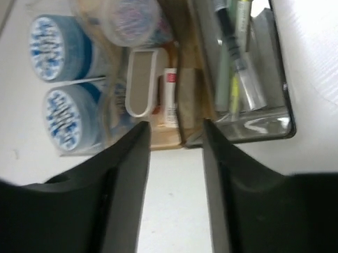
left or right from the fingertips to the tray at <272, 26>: Right
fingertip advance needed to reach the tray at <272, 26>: 102 mm
